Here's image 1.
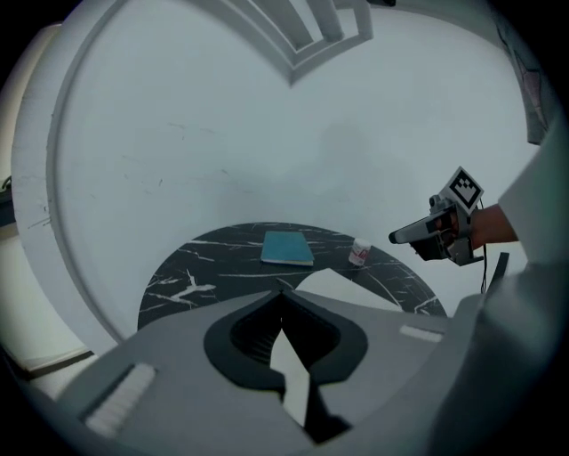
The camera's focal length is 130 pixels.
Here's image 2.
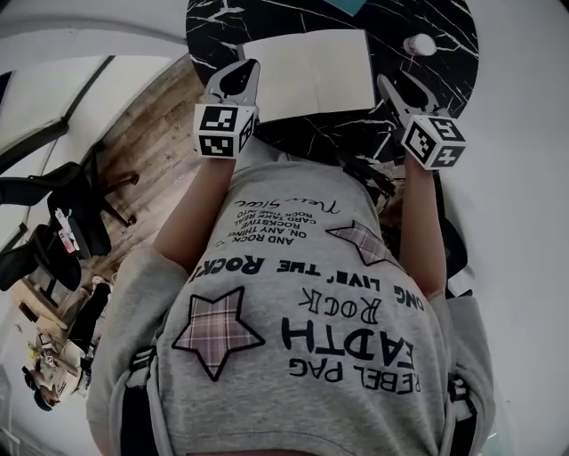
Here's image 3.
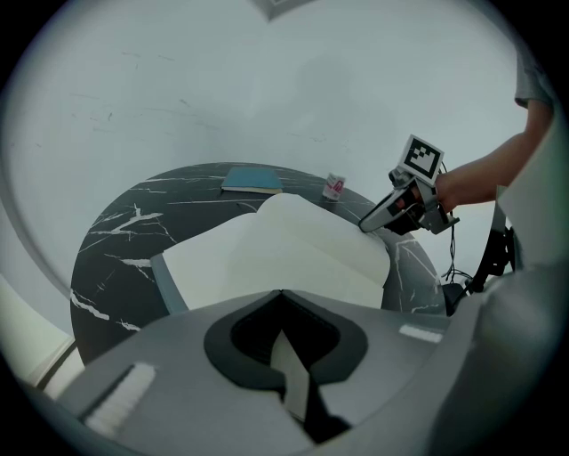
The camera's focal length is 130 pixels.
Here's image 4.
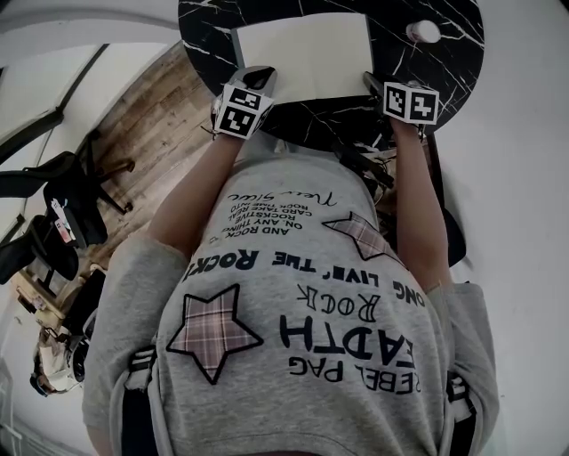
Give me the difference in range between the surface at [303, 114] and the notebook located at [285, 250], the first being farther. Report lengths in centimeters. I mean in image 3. around 36.2cm
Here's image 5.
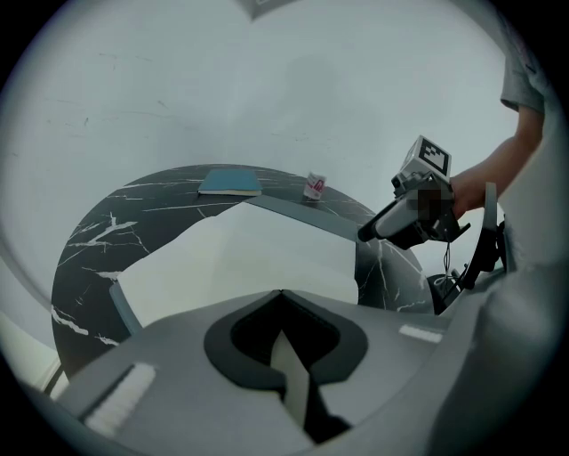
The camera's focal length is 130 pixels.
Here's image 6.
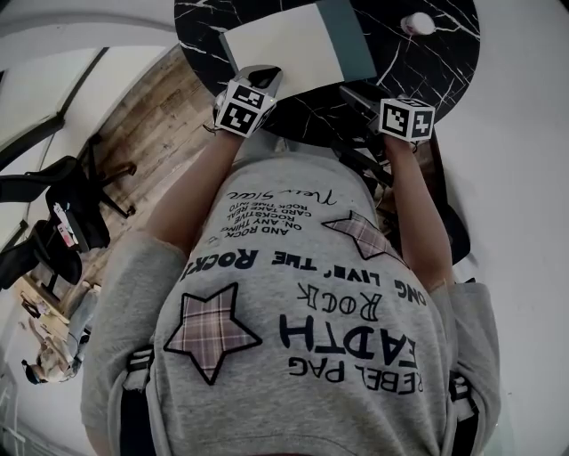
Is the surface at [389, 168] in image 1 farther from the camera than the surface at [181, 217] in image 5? yes
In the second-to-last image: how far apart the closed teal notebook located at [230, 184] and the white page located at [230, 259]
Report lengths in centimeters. around 23.2cm
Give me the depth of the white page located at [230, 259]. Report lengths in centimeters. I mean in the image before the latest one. around 14.4cm
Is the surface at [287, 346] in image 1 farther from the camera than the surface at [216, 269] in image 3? yes
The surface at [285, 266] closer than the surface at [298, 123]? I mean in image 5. yes
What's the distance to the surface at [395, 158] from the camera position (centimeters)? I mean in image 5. around 47.2cm
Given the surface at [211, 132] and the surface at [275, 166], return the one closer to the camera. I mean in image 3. the surface at [211, 132]
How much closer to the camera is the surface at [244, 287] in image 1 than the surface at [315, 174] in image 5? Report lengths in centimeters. 9.1cm
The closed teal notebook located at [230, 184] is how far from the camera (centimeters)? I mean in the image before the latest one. around 31.4cm
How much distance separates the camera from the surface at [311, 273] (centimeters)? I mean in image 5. around 14.9cm
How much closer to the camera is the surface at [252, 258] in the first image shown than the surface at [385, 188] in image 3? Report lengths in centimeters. 15.5cm
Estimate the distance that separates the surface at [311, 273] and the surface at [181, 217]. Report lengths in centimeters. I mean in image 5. around 21.6cm
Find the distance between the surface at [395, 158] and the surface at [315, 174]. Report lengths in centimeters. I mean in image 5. around 47.7cm
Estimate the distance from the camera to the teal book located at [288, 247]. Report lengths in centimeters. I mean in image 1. around 43.3cm
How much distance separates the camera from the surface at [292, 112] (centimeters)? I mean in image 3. around 53.5cm
